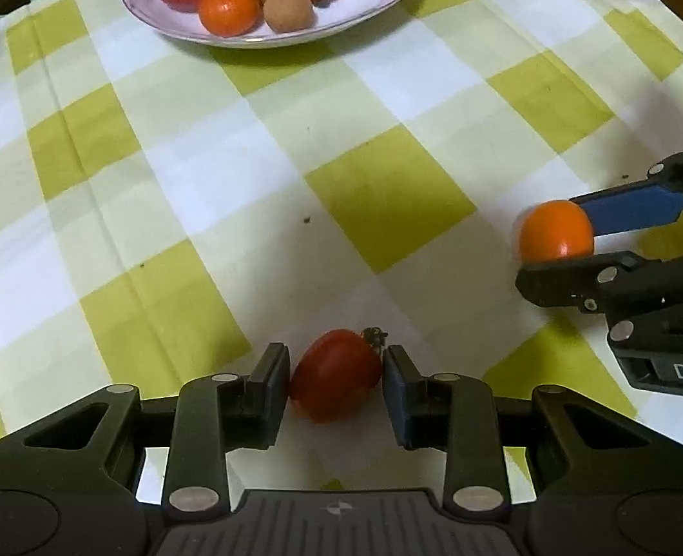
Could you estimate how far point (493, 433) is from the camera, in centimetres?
8.4 cm.
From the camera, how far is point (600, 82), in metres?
0.233 m.
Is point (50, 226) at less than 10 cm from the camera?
No.
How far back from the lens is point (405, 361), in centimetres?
14.1 cm.
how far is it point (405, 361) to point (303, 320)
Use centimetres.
5.5 cm.
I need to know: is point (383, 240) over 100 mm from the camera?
Yes.
